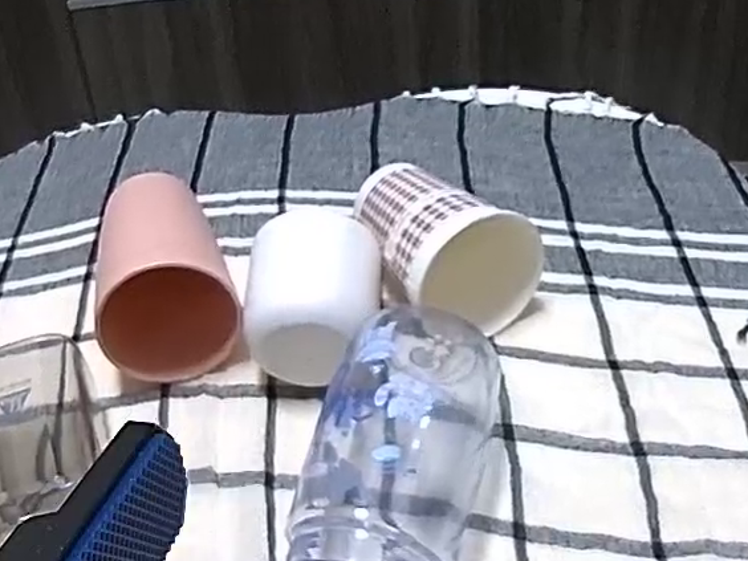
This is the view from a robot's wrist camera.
How long would a straight line from the patterned paper cup at 463,253 to the pink cup at 169,308 be? Answer in mm. Answer in JSON. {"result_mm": 155}
To pick up the white cup at 316,259, how wide is it across? Answer in mm. Answer in JSON. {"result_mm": 63}
Let me know the depth of the white cup at 316,259. Answer in mm. Answer in JSON. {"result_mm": 376}
